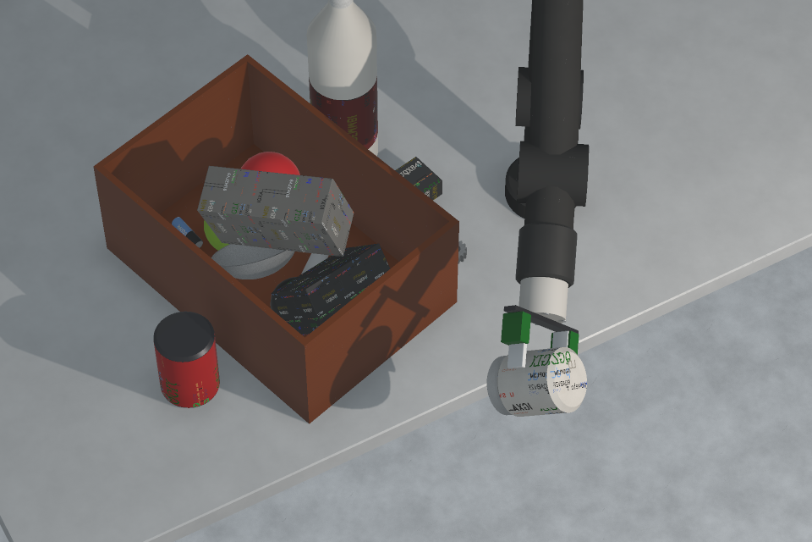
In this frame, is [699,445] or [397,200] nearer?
[397,200]

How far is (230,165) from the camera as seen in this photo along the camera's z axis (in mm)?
3215

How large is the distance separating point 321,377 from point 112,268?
14.22 inches

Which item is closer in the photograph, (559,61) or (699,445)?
(559,61)

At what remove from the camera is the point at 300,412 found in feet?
9.767

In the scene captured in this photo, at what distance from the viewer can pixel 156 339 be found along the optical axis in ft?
9.583

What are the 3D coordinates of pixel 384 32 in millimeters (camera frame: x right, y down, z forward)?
(-30, -330, 3357)

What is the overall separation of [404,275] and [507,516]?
3.226 feet

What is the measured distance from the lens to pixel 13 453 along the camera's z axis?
116.33 inches

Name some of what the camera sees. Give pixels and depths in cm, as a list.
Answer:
- battery [187, 231]: 313.3 cm
- box [329, 286]: 294.1 cm

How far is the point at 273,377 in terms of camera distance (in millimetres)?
2975

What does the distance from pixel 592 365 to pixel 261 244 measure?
112.3cm

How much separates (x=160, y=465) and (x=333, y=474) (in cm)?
94.2

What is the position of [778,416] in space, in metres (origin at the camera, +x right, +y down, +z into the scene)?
(0.605, 0.235, 3.930)

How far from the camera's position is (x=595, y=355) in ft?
13.124

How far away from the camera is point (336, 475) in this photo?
3864 mm

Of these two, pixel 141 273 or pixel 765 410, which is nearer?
pixel 141 273

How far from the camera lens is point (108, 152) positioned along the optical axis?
3231 millimetres
